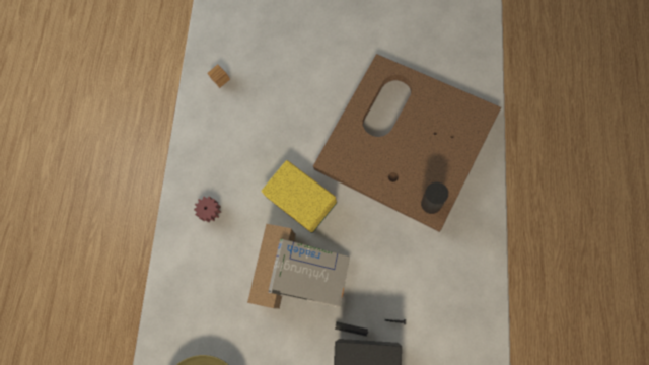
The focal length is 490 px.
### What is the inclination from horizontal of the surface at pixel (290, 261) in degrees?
30

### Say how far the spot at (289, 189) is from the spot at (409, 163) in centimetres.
17.3

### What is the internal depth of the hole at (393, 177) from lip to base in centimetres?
1.1

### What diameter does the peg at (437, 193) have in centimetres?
2.9

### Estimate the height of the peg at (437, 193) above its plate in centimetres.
6.0

